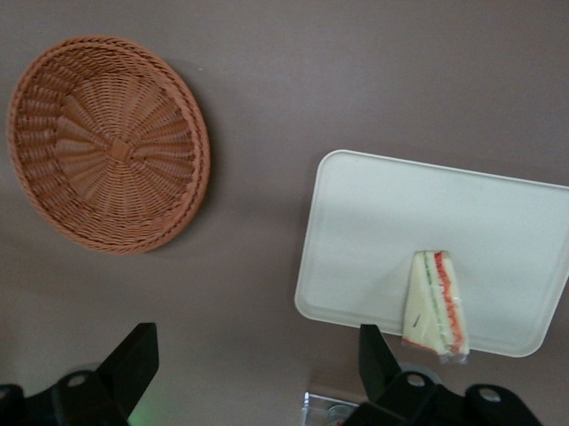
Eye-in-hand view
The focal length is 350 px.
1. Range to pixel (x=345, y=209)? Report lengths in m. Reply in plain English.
Pixel (x=345, y=209) is at a depth of 0.50 m.
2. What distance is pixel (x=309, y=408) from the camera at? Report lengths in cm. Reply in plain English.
Relative to the camera, pixel (x=309, y=408) sits at a depth of 59 cm.
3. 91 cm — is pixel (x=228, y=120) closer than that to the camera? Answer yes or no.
yes
